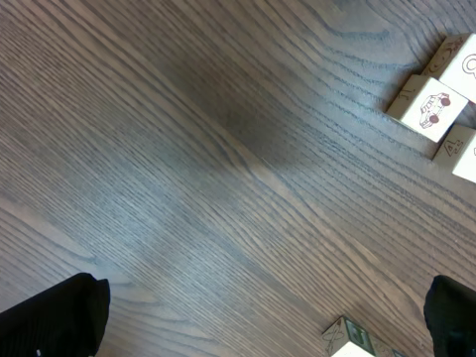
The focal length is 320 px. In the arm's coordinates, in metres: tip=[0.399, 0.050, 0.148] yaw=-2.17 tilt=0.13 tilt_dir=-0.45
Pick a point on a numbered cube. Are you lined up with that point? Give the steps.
Numbered cube: at (469, 62)
Where the gripper would land: (258, 157)
Offset right in the image: about 0.123 m
Offset up in the image: about 0.068 m
Image right, in the arm's axes = (cos(yaw), sin(yaw)) = (cos(-2.17), sin(-2.17)) = (-0.564, -0.826)
Image up, in the arm's axes = (-sin(yaw), cos(yaw)) = (0.826, -0.564)
Move = offset right * image right + offset up * image up = 0.123 * (-0.564, -0.826) + 0.068 * (0.826, -0.564) = (-0.013, -0.140) m
Goal = tip + move = (0.399, 0.050) + (-0.013, -0.140) = (0.386, -0.090) m
Length of the move = sqrt((-0.013)^2 + (-0.140)^2) = 0.141 m
Lined up (within 0.02 m)? 0.141 >= 0.02, so no
